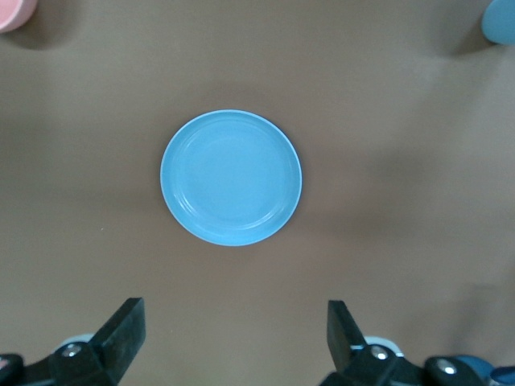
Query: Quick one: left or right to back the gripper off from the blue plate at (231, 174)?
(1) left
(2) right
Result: (2)
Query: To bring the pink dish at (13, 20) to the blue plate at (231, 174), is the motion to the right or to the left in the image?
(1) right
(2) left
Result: (1)
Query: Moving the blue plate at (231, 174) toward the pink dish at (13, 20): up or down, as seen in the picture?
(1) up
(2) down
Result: (1)
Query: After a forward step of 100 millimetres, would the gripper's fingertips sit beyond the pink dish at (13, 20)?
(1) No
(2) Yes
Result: (1)
